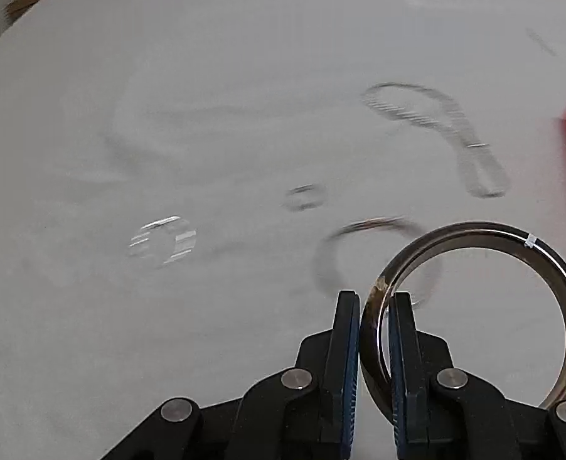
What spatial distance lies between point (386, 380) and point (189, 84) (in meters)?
0.351

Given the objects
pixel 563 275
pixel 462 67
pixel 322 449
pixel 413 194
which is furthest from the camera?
pixel 462 67

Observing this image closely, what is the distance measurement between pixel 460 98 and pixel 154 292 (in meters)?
0.306

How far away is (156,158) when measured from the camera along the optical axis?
12.13 inches

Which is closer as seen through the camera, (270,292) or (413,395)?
(413,395)

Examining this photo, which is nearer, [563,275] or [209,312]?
[563,275]

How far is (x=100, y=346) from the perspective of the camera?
0.719 ft

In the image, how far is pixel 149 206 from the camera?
0.279m

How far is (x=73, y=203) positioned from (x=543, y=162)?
0.396 metres

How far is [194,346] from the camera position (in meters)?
0.215

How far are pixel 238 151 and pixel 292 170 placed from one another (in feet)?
0.165

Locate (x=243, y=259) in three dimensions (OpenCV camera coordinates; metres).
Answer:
(-0.026, 0.019, 0.245)

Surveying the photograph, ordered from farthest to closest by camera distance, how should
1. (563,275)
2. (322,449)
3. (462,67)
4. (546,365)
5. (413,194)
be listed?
(462,67) → (413,194) → (546,365) → (563,275) → (322,449)

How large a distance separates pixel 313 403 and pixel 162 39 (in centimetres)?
49.0

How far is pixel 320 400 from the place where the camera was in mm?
75

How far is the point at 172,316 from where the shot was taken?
0.227m

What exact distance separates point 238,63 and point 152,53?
0.424 feet

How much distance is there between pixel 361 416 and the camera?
182 millimetres

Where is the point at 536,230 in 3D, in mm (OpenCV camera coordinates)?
(176, 3, 229)

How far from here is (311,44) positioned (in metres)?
0.391

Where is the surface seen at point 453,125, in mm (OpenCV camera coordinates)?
(143, -89, 295)

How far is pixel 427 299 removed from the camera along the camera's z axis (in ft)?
0.702

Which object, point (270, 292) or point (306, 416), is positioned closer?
point (306, 416)
